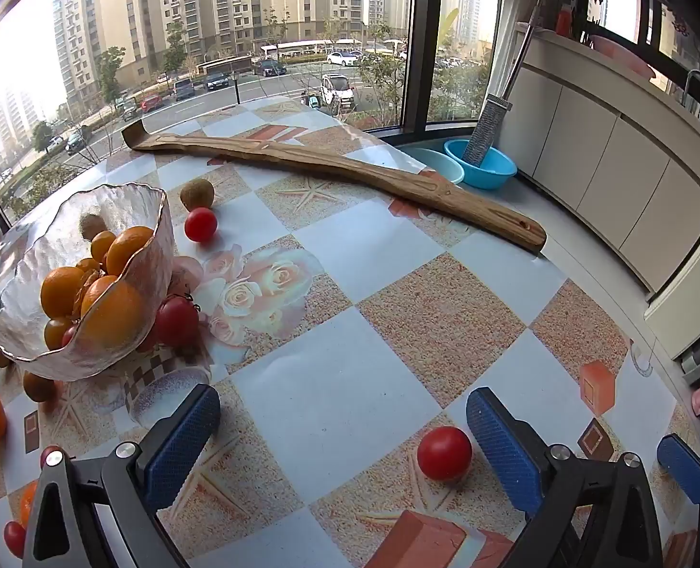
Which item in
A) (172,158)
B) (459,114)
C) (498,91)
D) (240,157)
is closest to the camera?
(240,157)

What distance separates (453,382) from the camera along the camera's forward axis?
0.116m

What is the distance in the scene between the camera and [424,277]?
152mm

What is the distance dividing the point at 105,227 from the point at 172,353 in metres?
0.118

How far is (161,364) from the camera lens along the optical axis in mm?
116

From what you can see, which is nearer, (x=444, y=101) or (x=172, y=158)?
(x=172, y=158)

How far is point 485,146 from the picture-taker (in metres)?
1.148

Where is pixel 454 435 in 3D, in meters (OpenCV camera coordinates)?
(0.036, 0.051, 0.087)

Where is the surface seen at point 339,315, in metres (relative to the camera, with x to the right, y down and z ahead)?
(-0.005, 0.014, 0.137)

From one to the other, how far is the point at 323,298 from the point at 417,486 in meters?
0.095

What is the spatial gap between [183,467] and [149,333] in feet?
0.274

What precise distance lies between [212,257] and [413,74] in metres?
1.275

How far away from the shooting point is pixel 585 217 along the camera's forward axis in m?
1.065

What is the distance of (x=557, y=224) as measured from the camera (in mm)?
1148

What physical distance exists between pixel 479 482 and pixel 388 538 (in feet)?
0.136

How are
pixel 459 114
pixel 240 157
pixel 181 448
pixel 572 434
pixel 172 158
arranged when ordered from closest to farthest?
pixel 181 448
pixel 572 434
pixel 240 157
pixel 172 158
pixel 459 114

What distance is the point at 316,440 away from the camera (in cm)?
10.0

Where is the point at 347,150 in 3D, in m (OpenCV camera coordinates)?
(-0.002, -0.117, 0.238)

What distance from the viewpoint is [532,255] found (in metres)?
0.164

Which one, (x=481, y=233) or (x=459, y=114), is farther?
(x=459, y=114)

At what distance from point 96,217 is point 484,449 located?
25.5cm

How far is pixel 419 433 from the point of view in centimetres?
10.2

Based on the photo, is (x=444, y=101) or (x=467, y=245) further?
(x=444, y=101)
